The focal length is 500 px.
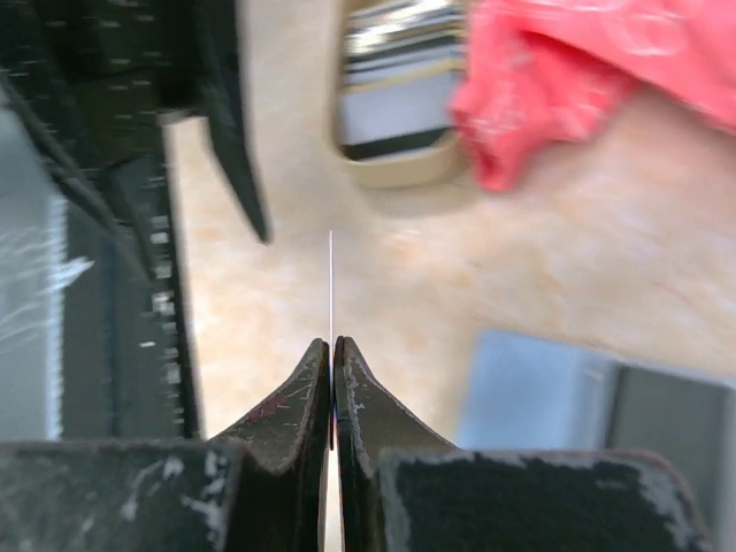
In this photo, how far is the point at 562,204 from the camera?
1.061 ft

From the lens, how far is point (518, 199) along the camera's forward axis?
0.34m

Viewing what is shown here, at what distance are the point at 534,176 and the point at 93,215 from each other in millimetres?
265

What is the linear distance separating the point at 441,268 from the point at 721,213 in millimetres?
164

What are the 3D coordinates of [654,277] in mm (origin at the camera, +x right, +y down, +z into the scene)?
(165, 1, 292)

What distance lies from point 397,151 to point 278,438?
30.0 centimetres

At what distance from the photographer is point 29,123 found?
7.45 inches

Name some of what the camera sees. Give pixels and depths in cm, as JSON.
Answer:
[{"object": "oval gold-rimmed dish", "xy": [393, 173], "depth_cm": 33.9}]

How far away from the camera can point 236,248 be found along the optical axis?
400mm

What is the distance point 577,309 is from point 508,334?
0.04 meters

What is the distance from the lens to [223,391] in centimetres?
36.1

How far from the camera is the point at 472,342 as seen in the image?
12.36 inches

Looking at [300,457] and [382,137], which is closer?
[300,457]

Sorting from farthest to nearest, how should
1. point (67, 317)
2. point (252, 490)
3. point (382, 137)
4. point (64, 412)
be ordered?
point (67, 317)
point (64, 412)
point (382, 137)
point (252, 490)

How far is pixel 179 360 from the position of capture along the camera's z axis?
382mm

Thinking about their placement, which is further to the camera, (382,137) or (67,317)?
(67,317)

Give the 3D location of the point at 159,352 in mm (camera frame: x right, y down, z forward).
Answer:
(-167, 61, 390)

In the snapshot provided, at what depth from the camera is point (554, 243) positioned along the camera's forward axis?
317 mm
